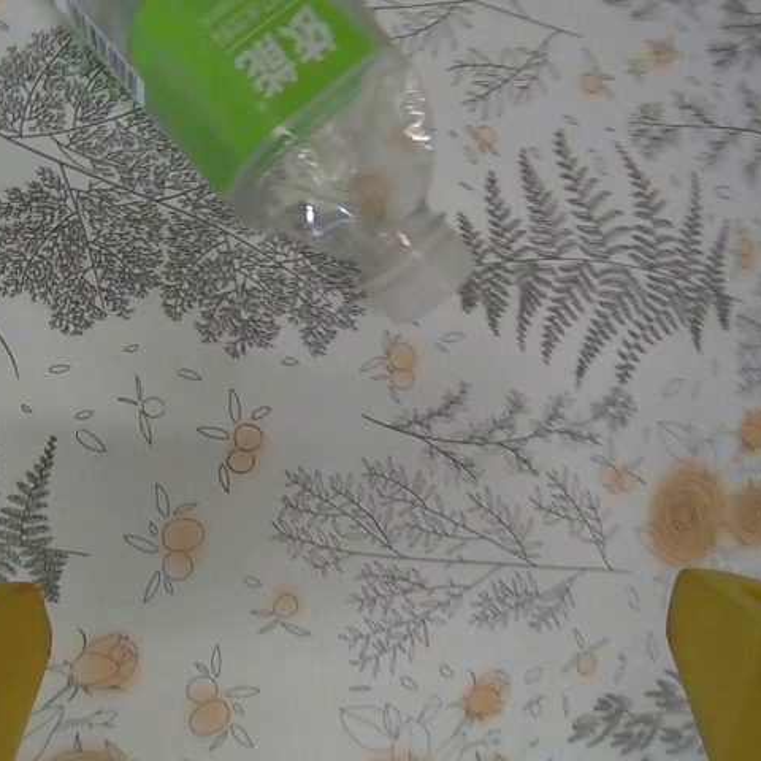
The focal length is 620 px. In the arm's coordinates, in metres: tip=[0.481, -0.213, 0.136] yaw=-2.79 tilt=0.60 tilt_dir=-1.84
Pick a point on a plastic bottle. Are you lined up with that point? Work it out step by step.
Plastic bottle: at (289, 99)
Spot straight below the gripper: (222, 497)
Offset right in the image ≈ 0.008 m
Offset up in the image ≈ 0.105 m
Image right, in the arm's axes = (cos(yaw), sin(yaw)) = (cos(-2.79), sin(-2.79)) = (-0.939, -0.344)
Image up, in the arm's axes = (-sin(yaw), cos(yaw)) = (0.344, -0.939)
Move = offset right * image right + offset up * image up = 0.008 * (-0.939, -0.344) + 0.105 * (0.344, -0.939) = (0.029, -0.101) m
New position = tip + move = (0.481, -0.213) + (0.029, -0.101) = (0.510, -0.314) m
Distance to move = sqrt(0.029^2 + (-0.101)^2) = 0.105 m
Lined up (within 0.02 m)? 0.105 >= 0.02, so no
